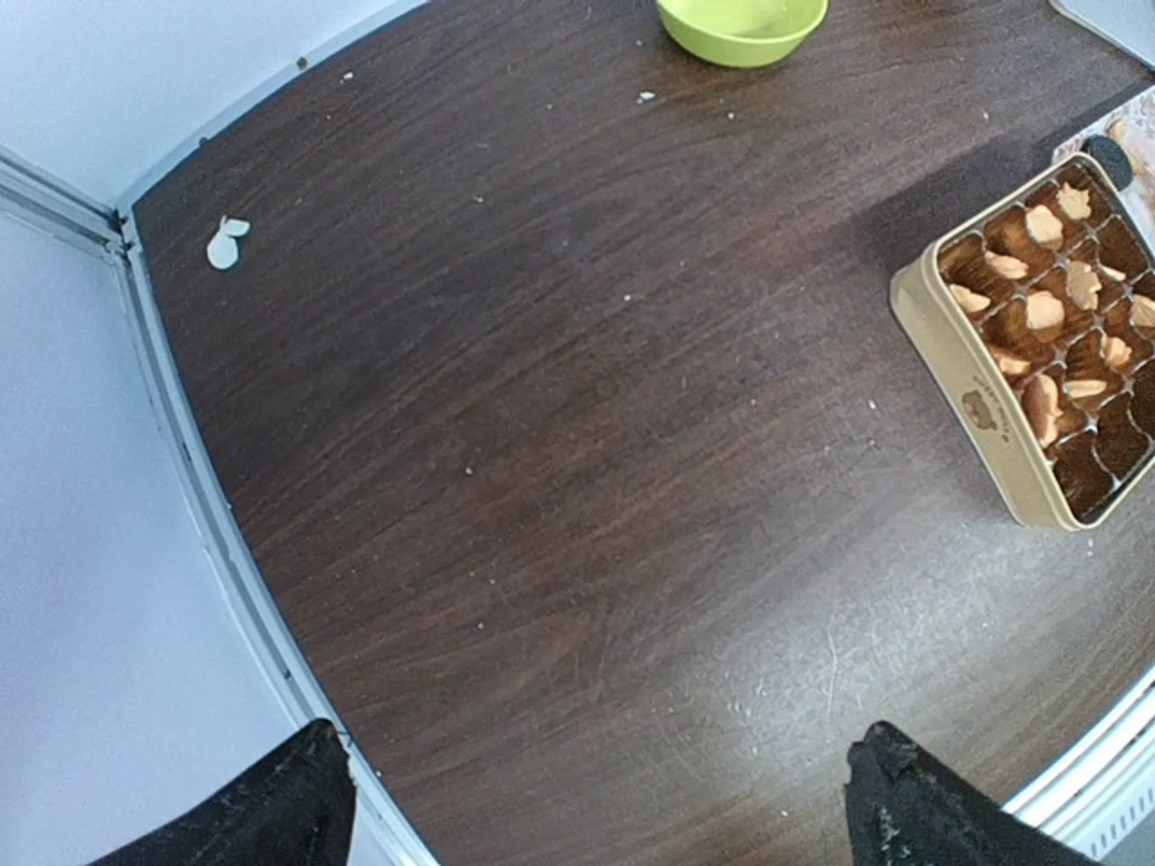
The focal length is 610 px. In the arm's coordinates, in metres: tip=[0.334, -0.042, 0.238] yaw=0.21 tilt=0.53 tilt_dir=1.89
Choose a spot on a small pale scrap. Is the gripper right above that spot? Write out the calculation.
Small pale scrap: at (222, 251)
Where the gripper would land: (627, 595)
Gap right in the image ≈ -0.272 m
Gap up in the image ≈ 0.212 m
Image right, in the arm's axes = (cos(yaw), sin(yaw)) = (cos(0.21), sin(0.21)) = (0.978, 0.208)
Image up, in the arm's axes = (-sin(yaw), cos(yaw)) = (-0.208, 0.978)
Move = gap right × image right + gap up × image up = -0.272 × (0.978, 0.208) + 0.212 × (-0.208, 0.978) = (-0.310, 0.151) m
Target = tip + move = (0.334, -0.042) + (-0.310, 0.151) = (0.024, 0.109) m
Distance to move = √((-0.310)² + 0.151²) = 0.345 m
Lined up (within 0.02 m)? 0.345 ≥ 0.02, so no
